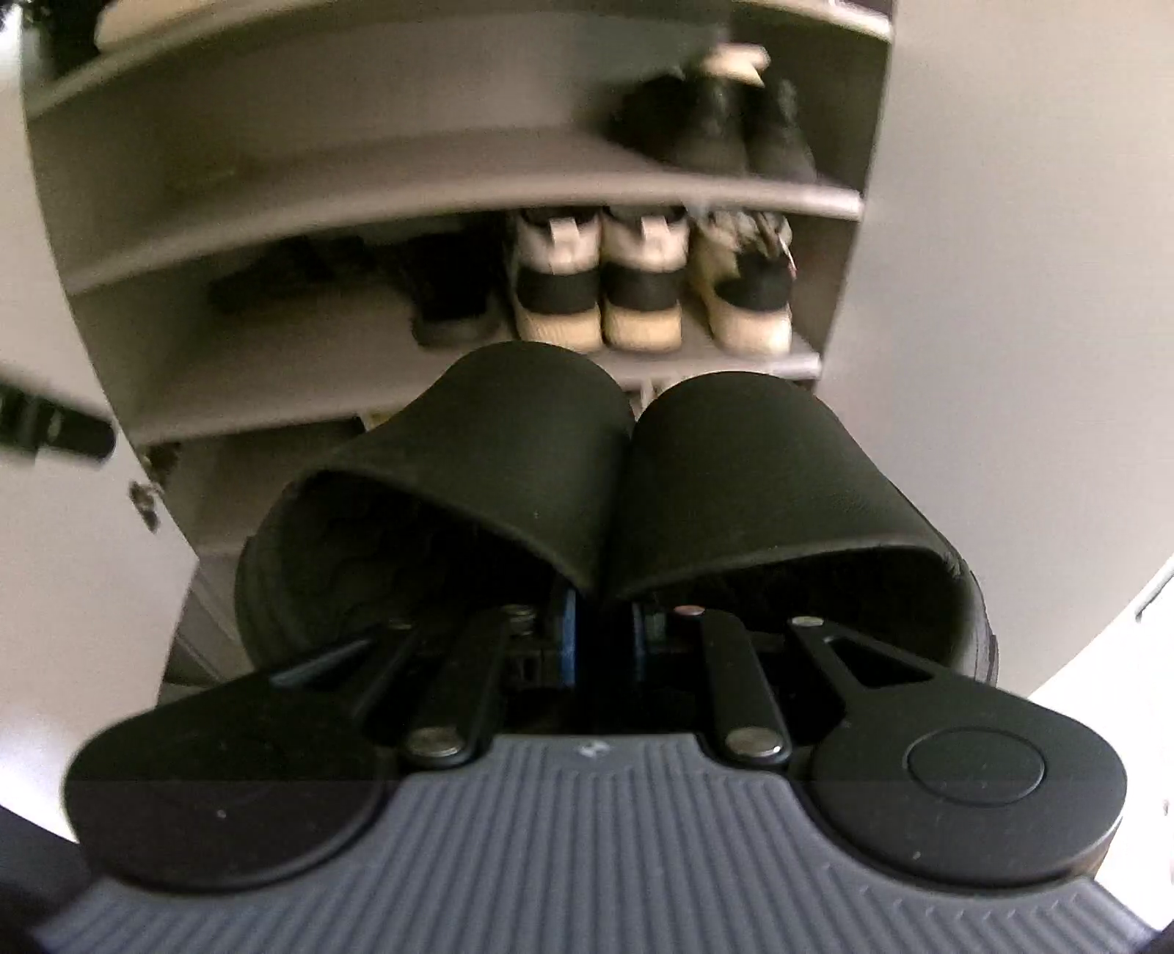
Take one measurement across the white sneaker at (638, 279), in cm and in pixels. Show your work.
Real size: about 6.8 cm
Edge pixels: (602, 279), (684, 279)
Apparent size = 684 - 602 = 82 px
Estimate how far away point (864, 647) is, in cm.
7.4
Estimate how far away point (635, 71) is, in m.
0.516
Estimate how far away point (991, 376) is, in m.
0.327
